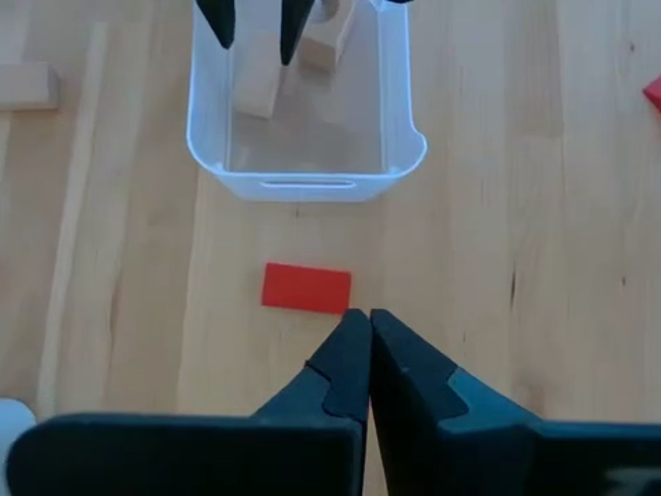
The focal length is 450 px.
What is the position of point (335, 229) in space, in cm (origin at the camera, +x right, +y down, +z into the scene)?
(0.3, -1.4, 33.2)

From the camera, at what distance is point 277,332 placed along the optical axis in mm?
315

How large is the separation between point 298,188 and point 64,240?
0.176 meters

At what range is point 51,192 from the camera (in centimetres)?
32.0

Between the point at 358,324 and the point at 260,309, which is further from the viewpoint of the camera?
the point at 260,309

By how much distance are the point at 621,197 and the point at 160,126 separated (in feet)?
1.195

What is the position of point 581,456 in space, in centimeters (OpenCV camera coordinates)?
(2.0, 1.7, 3.5)

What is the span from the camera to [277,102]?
34.6 cm

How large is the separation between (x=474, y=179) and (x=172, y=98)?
0.240 m

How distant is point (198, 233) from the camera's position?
32.3 cm

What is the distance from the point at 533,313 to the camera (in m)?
0.332

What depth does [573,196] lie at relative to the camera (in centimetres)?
35.1

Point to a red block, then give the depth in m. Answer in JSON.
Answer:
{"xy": [306, 288], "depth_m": 0.311}

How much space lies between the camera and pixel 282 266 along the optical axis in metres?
0.313

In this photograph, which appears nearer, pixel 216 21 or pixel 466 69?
pixel 216 21

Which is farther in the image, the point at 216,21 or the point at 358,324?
the point at 216,21

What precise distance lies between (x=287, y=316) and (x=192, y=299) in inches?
2.68

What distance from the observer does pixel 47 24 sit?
0.342 m
